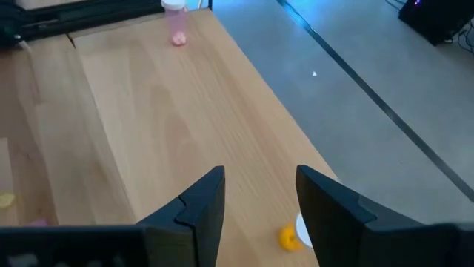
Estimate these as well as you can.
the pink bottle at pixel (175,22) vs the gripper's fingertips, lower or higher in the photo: Higher.
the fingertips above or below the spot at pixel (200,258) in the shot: Above.
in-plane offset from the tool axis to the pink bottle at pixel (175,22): Left: 9.3 cm, up: 8.1 cm.
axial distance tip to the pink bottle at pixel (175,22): 22.9 cm.
